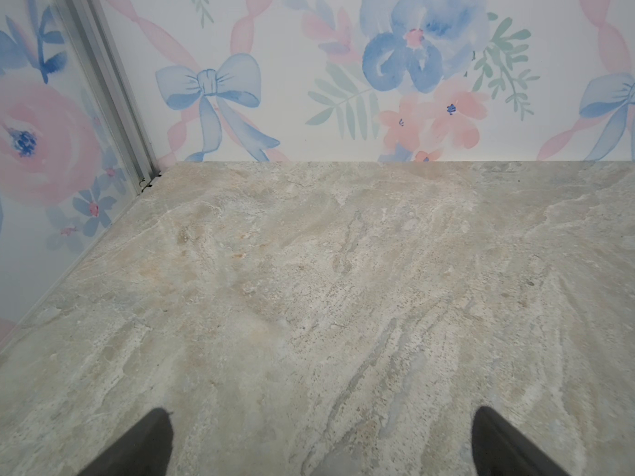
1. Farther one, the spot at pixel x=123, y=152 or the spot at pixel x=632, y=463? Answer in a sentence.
The spot at pixel x=123, y=152 is the farther one.
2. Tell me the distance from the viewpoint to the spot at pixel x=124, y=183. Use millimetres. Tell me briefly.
About 471 mm from the camera.
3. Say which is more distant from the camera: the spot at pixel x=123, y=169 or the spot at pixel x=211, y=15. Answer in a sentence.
The spot at pixel x=123, y=169 is farther.
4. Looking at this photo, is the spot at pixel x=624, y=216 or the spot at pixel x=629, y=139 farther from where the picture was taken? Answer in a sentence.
The spot at pixel x=629, y=139 lies farther out.
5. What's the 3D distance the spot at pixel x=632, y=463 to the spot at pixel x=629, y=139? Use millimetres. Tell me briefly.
Estimated: 456 mm.
